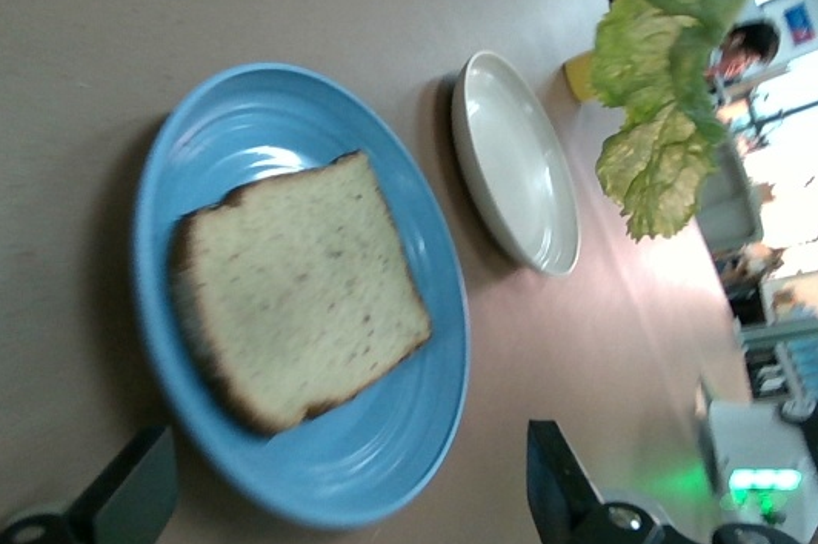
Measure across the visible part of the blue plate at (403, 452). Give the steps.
Physical size ≈ 18.3 cm
Opposite edges: (215, 76), (384, 516)
Apparent size = √((384 - 215)² + (516 - 76)²) = 471 px
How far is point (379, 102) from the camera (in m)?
0.39
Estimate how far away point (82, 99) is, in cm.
21.4
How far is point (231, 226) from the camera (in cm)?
22.2
